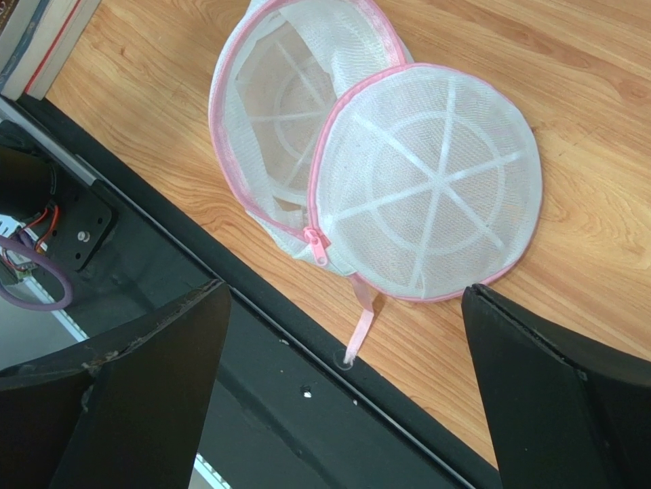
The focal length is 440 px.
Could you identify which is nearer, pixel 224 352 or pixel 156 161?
pixel 224 352

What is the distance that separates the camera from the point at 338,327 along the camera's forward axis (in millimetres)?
335

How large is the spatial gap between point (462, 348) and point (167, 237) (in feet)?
0.89

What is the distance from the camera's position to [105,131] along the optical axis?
445 mm

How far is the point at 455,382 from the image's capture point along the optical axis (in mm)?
301

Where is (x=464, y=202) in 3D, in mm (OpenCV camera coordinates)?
(88, -26, 272)

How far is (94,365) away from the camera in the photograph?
7.9cm

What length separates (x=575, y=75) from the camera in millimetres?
298

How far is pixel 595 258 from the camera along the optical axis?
0.28 meters

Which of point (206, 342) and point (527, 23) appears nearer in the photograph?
point (206, 342)

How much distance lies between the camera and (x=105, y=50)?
459 mm

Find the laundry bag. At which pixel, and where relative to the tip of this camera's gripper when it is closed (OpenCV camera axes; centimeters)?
(426, 183), offset (5.6, -5.4, 11.9)

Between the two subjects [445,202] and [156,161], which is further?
[156,161]

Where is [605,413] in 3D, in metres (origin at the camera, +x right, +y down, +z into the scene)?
(0.043, 0.026, 0.064)

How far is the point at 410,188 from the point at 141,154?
0.28 m

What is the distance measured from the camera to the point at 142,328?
4.01 inches

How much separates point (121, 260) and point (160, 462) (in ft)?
1.14

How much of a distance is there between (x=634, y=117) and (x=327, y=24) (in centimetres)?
21.4
